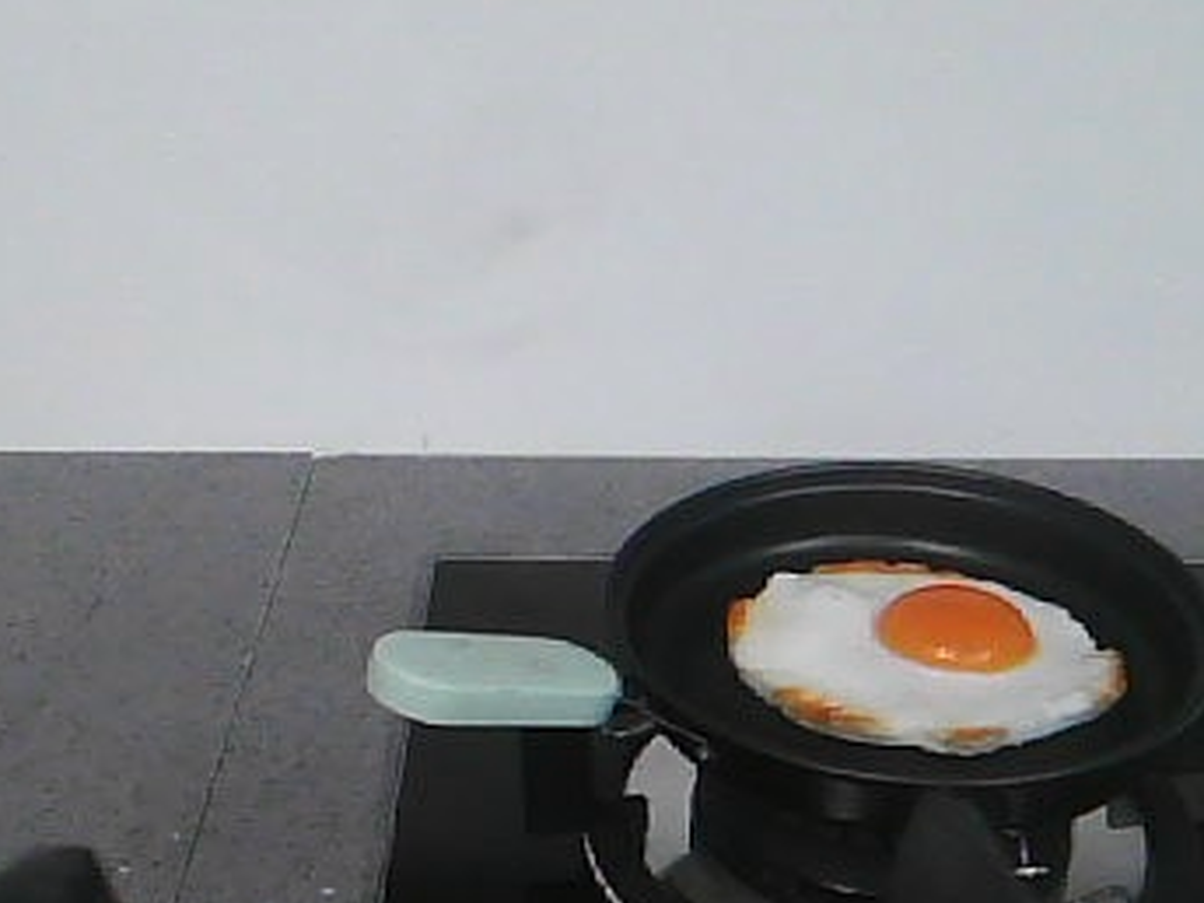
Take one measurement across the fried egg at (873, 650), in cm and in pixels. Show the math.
Physical size: about 10.7 cm
Endpoints: (728, 631), (1123, 684)
Size in pixels = sqrt((1123 - 728)^2 + (684 - 631)^2) = 399 px
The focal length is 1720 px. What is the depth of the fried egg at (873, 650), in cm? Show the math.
Distance from the camera = focal length * physical size / size in pixels = 1720 * 10.7 / 399 = 46.1 cm
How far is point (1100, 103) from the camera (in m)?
0.678
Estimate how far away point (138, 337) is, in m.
0.738
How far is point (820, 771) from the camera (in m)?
0.413
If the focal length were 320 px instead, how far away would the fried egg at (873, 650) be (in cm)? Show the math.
Distance from the camera = focal length * physical size / size in pixels = 320 * 10.7 / 399 = 8.6 cm
